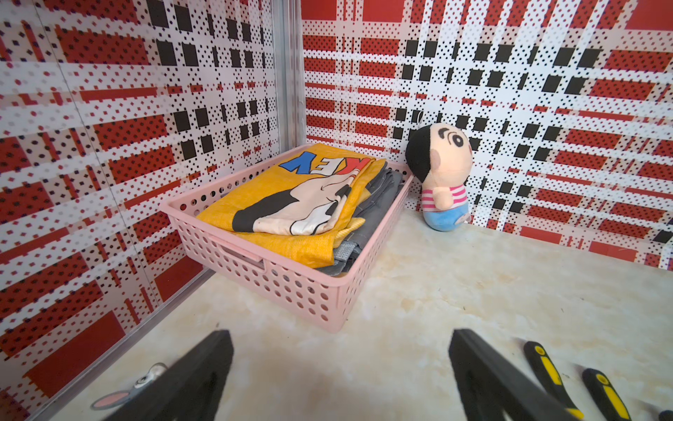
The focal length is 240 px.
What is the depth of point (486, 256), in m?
0.380
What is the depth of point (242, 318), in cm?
25.9
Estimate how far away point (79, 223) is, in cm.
22.7
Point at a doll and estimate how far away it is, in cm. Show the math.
Location: (438, 148)
Edge pixels: (430, 125), (460, 223)
Size in the image = √((460 - 430)² + (223 - 125)²) = 102 px
Physical size ≈ 15.8 cm
Depth = focal length · physical size / size in the image = 240 · 15.8 / 102 = 37.2 cm
